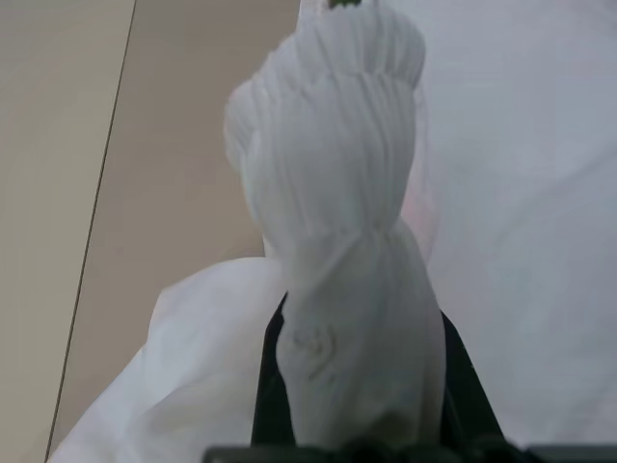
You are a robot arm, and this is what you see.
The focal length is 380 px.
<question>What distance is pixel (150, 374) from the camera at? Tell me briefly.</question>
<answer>Roughly 0.177 meters from the viewpoint.</answer>
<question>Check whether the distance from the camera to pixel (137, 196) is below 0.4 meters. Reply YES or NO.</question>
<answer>YES</answer>
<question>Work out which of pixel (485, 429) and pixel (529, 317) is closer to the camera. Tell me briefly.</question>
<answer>Pixel (485, 429) is nearer.</answer>
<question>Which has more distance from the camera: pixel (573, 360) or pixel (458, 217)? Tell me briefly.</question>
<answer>The farther one is pixel (458, 217).</answer>
